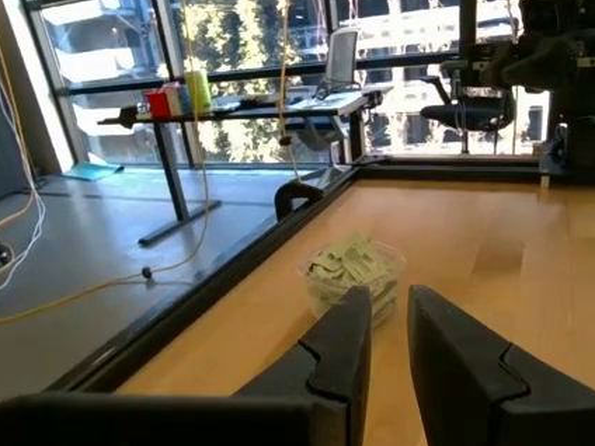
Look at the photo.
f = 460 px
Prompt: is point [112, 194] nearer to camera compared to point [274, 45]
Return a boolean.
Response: False

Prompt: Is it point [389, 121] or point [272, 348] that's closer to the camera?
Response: Point [272, 348] is closer.

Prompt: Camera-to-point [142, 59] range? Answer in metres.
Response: Point [142, 59] sits about 4.01 metres away.

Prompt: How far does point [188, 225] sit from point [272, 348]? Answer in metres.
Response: Estimated: 2.83 metres.

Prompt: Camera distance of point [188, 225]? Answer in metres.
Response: Maybe 3.13 metres.

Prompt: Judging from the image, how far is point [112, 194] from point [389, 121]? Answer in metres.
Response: roughly 2.40 metres

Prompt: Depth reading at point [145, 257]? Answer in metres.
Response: Its depth is about 2.73 metres.

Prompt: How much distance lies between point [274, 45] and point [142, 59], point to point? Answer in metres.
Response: I'd say 1.28 metres.

